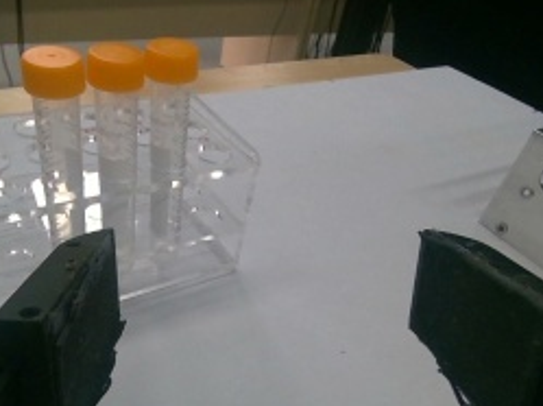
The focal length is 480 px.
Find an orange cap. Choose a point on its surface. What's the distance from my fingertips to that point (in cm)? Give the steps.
Where the fingertips would meet: pixel (259, 263), depth ≈ 11.2 cm
Orange cap: pixel (114, 57), depth ≈ 16.7 cm
Forward = object depth − fingertip depth = 16.7 − 11.2 = 5.5 cm
Right of the fingertips ≈ -4.6 cm
Down from the fingertips ≈ -7.2 cm
Straight-line distance = √(forward² + right² + down²) = √(5.5² + (-4.6)² + (-7.2)²) = 10.2 cm
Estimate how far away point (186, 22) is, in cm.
154.5
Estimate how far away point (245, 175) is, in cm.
22.7
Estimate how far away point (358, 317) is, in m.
0.255
